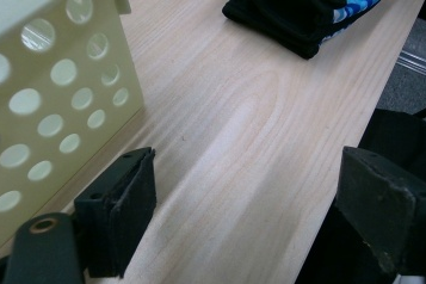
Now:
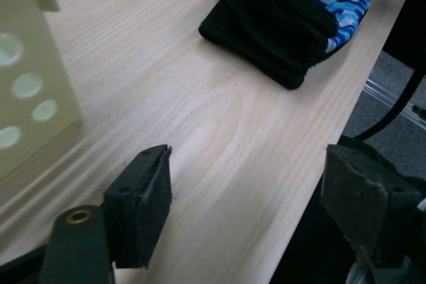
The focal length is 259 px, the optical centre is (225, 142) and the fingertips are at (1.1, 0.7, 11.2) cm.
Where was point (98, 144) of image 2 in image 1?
[159, 125]
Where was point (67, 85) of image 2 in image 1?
[135, 77]
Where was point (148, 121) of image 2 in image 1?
[198, 103]
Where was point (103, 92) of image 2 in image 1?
[158, 83]
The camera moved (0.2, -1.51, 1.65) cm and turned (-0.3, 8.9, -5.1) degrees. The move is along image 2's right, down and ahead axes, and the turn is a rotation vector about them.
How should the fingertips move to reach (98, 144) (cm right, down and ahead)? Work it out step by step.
Match in image 1: (159, 125)
Lens distortion: small
Corrected for the turn = (159, 125) rotated by (0.3, -8.9, 5.1) degrees = (116, 115)
Parallax in y = 115 - 144 = -29 px
Pixels from centre = 115 - 142 = -27 px
Depth = (focal length * move down - pixels from centre * move ahead) / parallax = (259 * (-1.51) - (-27) * 1.65) / (-29) = (-391.09 - (-44.55)) / (-29) = -346.54 / (-29) = 11.9 cm
Right of the camera = (x - centre x) * depth / focal length = (98 - 225) * 11.9 / 259 = -5.8 cm
Down from the camera = (y - centre y) * depth / focal length = (144 - 142) * 11.9 / 259 = 0.1 cm
From the fingertips = (right, down, depth) - fingertips = (-5.8, 0.1, 11.9) - (1.1, 0.7, 11.2) = (-6.9, -0.6, 0.7) cm
Is that point where the fingertips would close? no
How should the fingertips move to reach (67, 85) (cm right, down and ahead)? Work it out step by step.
Match in image 1: (135, 77)
Lens distortion: small
Corrected for the turn = (135, 77) rotated by (0.3, -8.9, 5.1) degrees = (94, 61)
Parallax in x = 94 - 67 = 27 px
Pixels from centre = 94 - 225 = -131 px
Depth = (focal length * move right - pixels from centre * move ahead) / parallax = (259 * 0.2 - (-131) * 1.65) / 27 = (51.8 - (-216.15)) / 27 = 267.95 / 27 = 9.9 cm
Right of the camera = (x - centre x) * depth / focal length = (67 - 225) * 9.9 / 259 = -6.0 cm
Down from the camera = (y - centre y) * depth / focal length = (85 - 142) * 9.9 / 259 = -2.2 cm
From the fingertips = (right, down, depth) - fingertips = (-6.0, -2.2, 9.9) - (1.1, 0.7, 11.2) = (-7.1, -2.9, -1.3) cm
Is that point where the fingertips would close? no
